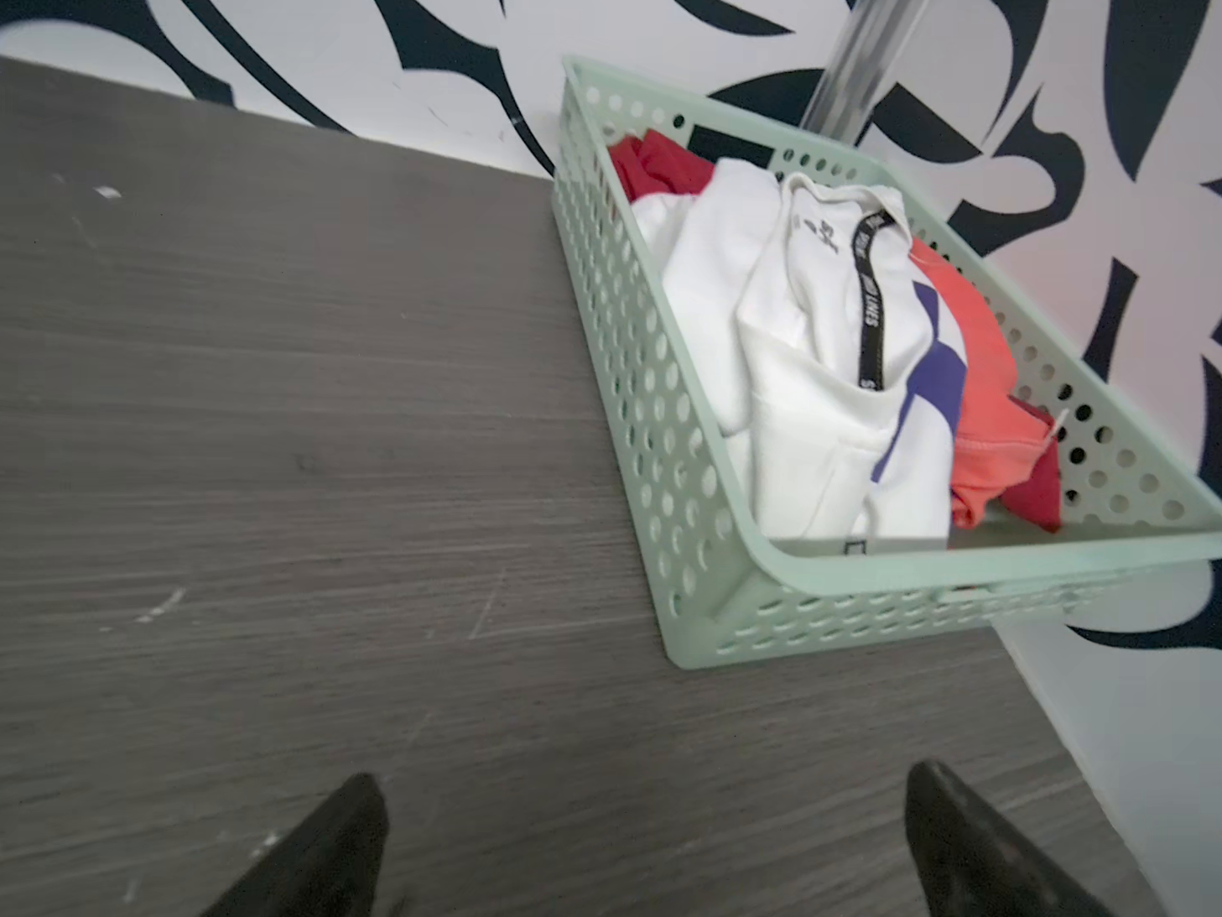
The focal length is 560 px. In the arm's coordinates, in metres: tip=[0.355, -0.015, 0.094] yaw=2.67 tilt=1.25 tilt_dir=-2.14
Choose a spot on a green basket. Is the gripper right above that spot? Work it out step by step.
Green basket: pixel (668, 445)
Where the gripper would land: (564, 887)
Gap right in the picture ≈ 0.016 m
Gap up in the picture ≈ 0.116 m
Picture right, in the arm's axes = (cos(yaw), sin(yaw)) = (cos(2.67), sin(2.67)) = (-0.891, 0.454)
Picture up, in the arm's axes = (-sin(yaw), cos(yaw)) = (-0.454, -0.891)
Move = gap right · picture right + gap up · picture up = 0.016 · (-0.891, 0.454) + 0.116 · (-0.454, -0.891) = (-0.067, -0.096) m
Goal = tip + move = (0.355, -0.015) + (-0.067, -0.096) = (0.288, -0.111) m
Length of the move = √((-0.067)² + (-0.096)²) = 0.117 m
Lined up (within 0.02 m)? 0.117 ≥ 0.02, so no
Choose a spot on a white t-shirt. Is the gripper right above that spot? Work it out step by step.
White t-shirt: pixel (807, 364)
Where the gripper would land: (564, 887)
Gap right in the picture ≈ 0.055 m
Gap up in the picture ≈ 0.129 m
Picture right, in the arm's axes = (cos(yaw), sin(yaw)) = (cos(2.67), sin(2.67)) = (-0.891, 0.454)
Picture up, in the arm's axes = (-sin(yaw), cos(yaw)) = (-0.454, -0.891)
Move = gap right · picture right + gap up · picture up = 0.055 · (-0.891, 0.454) + 0.129 · (-0.454, -0.891) = (-0.108, -0.090) m
Goal = tip + move = (0.355, -0.015) + (-0.108, -0.090) = (0.247, -0.105) m
Length of the move = √((-0.108)² + (-0.090)²) = 0.141 m
Lined up (within 0.02 m)? 0.141 ≥ 0.02, so no
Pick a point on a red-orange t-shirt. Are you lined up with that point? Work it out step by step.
Red-orange t-shirt: pixel (981, 364)
Where the gripper would land: (564, 887)
Gap right in the picture ≈ 0.158 m
Gap up in the picture ≈ 0.178 m
Picture right, in the arm's axes = (cos(yaw), sin(yaw)) = (cos(2.67), sin(2.67)) = (-0.891, 0.454)
Picture up, in the arm's axes = (-sin(yaw), cos(yaw)) = (-0.454, -0.891)
Move = gap right · picture right + gap up · picture up = 0.158 · (-0.891, 0.454) + 0.178 · (-0.454, -0.891) = (-0.222, -0.087) m
Goal = tip + move = (0.355, -0.015) + (-0.222, -0.087) = (0.133, -0.102) m
Length of the move = √((-0.222)² + (-0.087)²) = 0.238 m
Lined up (within 0.02 m)? 0.238 ≥ 0.02, so no
